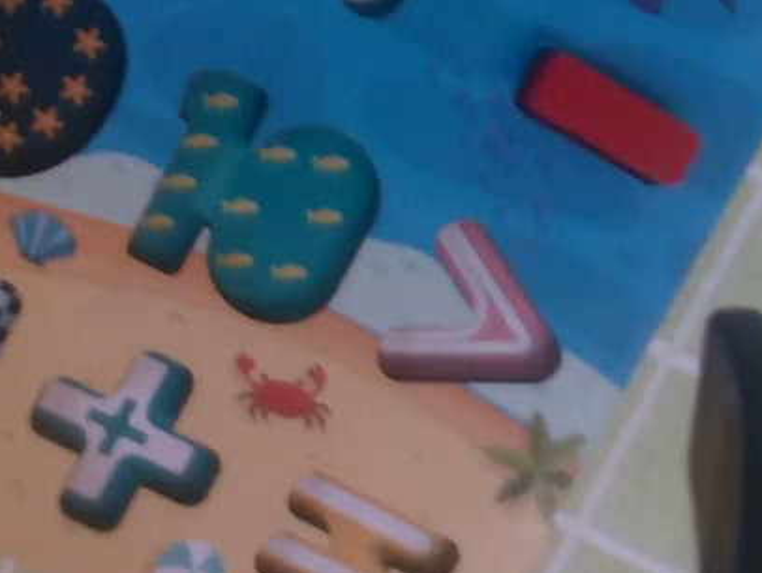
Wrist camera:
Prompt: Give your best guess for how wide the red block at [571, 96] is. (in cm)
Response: 1.3 cm

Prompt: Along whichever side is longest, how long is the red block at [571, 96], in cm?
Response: 3.7 cm

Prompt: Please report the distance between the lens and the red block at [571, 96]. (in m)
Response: 0.220 m

